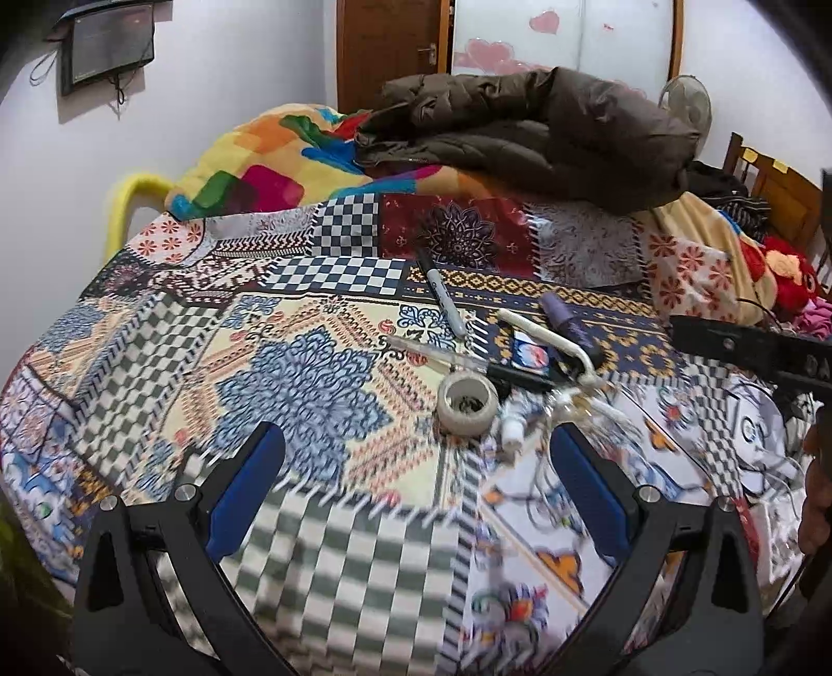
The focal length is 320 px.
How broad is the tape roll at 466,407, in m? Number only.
0.04
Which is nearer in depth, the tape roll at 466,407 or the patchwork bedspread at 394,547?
patchwork bedspread
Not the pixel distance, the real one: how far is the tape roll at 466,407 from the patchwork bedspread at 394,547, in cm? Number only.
10
